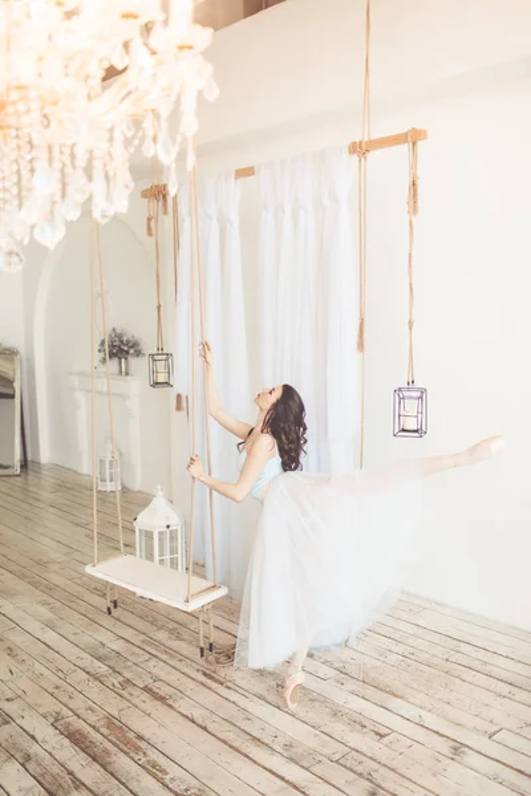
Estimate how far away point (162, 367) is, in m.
4.938
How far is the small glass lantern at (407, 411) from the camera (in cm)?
363.1
